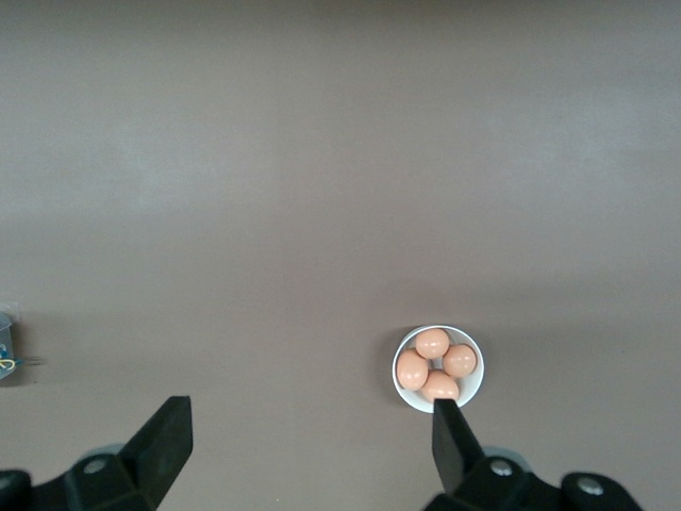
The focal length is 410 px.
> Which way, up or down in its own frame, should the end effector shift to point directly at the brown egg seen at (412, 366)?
It's down.
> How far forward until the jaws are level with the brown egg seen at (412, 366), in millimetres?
Estimated 351 millimetres.
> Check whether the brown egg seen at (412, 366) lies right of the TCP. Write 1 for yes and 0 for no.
1
